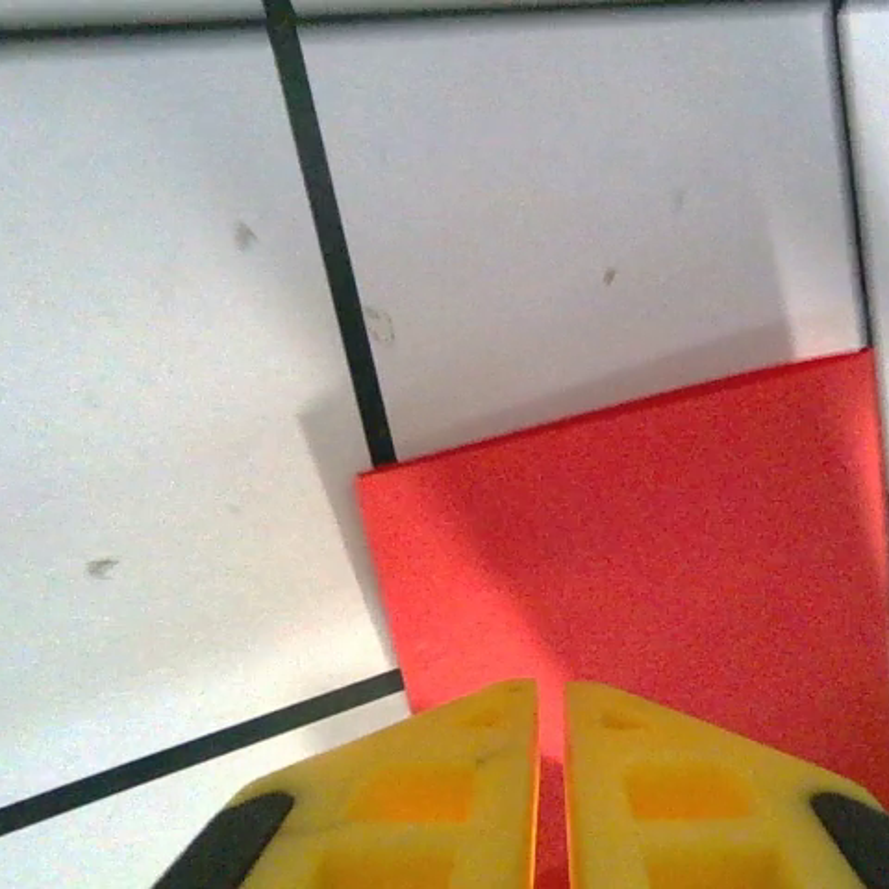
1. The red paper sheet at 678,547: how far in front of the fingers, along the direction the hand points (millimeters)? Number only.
45
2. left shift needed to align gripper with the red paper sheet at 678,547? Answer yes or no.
No.
